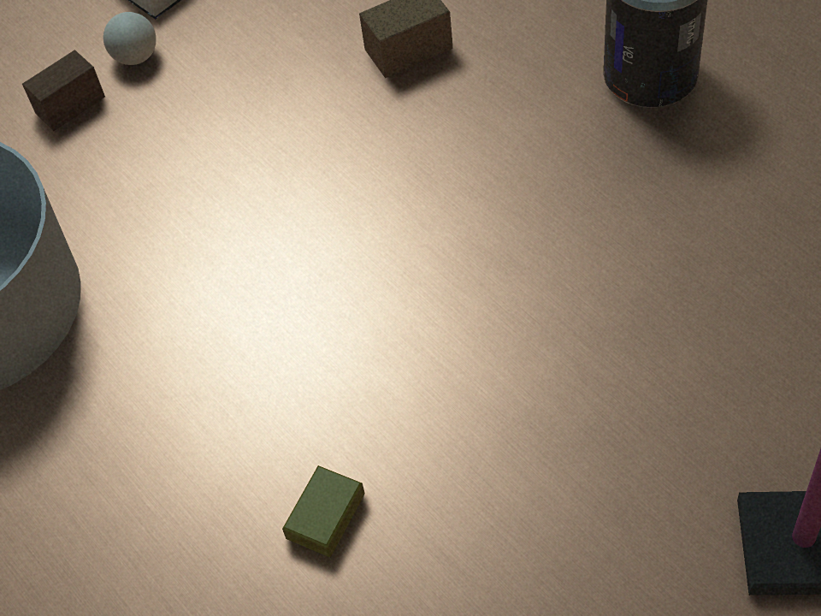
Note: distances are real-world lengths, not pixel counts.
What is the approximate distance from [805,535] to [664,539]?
0.290 ft

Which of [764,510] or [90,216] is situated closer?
[764,510]

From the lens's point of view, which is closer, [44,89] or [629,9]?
[629,9]

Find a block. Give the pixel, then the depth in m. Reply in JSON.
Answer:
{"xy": [63, 90], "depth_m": 1.105}

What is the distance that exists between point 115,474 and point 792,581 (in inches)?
17.53

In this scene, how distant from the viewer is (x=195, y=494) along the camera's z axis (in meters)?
0.928

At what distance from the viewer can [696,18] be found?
3.333 feet

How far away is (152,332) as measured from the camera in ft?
3.299

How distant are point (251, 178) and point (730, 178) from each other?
36.5 centimetres

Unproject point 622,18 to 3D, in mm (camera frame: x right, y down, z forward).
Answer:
(155, -212, 1018)

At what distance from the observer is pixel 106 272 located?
1040 millimetres

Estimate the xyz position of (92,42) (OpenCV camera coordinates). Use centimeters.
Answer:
(-26.9, -22.4, 117.8)

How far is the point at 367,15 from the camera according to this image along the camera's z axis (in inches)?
43.62

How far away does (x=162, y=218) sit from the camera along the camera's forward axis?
1.064m

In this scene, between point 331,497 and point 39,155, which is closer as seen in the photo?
point 331,497

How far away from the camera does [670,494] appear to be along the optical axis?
35.42 inches

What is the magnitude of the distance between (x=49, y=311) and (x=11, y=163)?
114 millimetres

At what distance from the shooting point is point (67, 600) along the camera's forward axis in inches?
35.19
